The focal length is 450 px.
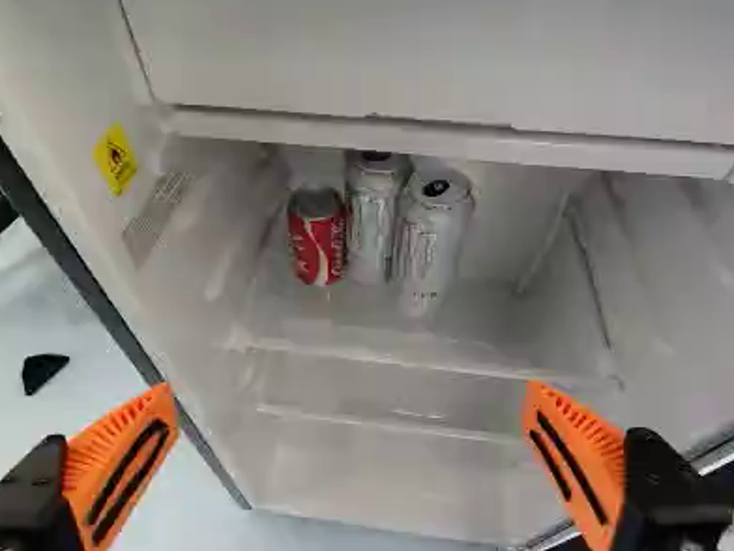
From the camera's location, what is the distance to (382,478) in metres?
0.734

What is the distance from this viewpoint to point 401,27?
21.9 centimetres

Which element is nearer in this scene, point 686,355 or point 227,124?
point 227,124

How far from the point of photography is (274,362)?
24.25 inches

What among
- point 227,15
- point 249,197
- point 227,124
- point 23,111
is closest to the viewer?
point 23,111

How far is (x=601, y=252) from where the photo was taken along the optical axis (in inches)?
19.98

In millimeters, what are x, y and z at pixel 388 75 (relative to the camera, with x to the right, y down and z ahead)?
(11, -104, 240)

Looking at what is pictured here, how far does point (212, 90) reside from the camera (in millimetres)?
254

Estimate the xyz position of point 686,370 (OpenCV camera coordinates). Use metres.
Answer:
(0.250, 0.075, 0.354)

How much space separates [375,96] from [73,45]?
0.484ft

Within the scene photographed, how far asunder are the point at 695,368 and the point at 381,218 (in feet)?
0.917

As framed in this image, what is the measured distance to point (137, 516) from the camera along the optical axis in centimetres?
68.6

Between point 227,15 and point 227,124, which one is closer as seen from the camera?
point 227,15

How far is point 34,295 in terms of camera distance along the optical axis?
38.30 inches

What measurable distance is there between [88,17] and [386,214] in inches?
10.53

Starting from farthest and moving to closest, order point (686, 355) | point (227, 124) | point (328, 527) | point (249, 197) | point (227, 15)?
point (328, 527), point (249, 197), point (686, 355), point (227, 124), point (227, 15)

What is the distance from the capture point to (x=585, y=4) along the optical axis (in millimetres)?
205

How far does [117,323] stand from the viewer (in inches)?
11.78

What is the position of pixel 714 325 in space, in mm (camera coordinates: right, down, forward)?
(253, 37, 330)

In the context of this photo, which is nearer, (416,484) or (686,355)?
(686,355)

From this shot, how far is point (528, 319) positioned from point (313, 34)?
566mm

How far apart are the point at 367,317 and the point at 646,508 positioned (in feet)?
1.277
